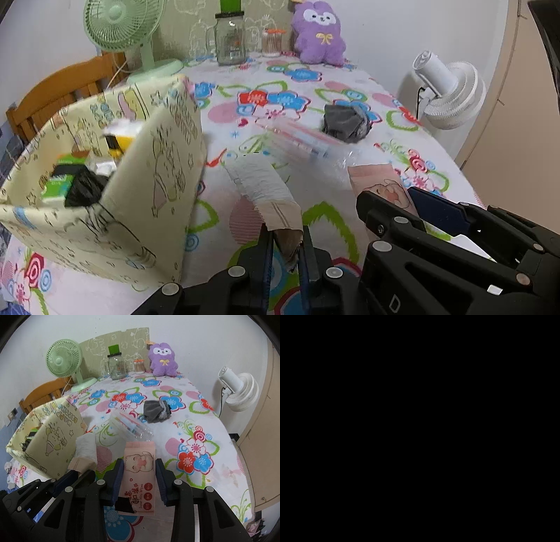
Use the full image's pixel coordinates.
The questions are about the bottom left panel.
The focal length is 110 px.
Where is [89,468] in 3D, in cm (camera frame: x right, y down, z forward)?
(-6.6, 4.5, 12.8)

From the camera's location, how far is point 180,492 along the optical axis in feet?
0.209

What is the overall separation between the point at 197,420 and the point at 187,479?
5.79 inches

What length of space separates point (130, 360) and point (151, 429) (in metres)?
0.535

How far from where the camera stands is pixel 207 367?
493 mm

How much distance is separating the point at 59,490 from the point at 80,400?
0.389 metres

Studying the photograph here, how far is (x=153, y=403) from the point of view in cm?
22.5

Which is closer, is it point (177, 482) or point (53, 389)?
point (177, 482)

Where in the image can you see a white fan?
[240,392]

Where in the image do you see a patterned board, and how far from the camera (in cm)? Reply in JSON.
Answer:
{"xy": [105, 345], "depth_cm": 44.7}

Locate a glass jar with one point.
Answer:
(116, 367)

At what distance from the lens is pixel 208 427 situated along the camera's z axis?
0.683ft

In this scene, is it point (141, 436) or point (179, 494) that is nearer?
point (179, 494)

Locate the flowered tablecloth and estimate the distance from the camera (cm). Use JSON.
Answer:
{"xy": [201, 441], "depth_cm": 18.6}

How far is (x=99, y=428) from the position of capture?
0.801 feet

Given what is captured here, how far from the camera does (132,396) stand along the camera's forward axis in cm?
33.5

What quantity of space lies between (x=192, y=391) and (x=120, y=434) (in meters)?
0.293

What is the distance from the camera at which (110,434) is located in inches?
9.00

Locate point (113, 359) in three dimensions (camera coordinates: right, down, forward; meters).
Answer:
(-0.125, -0.356, 0.414)

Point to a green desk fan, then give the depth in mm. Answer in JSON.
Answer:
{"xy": [64, 361], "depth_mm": 319}

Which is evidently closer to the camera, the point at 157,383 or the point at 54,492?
the point at 54,492

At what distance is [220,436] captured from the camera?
0.186m
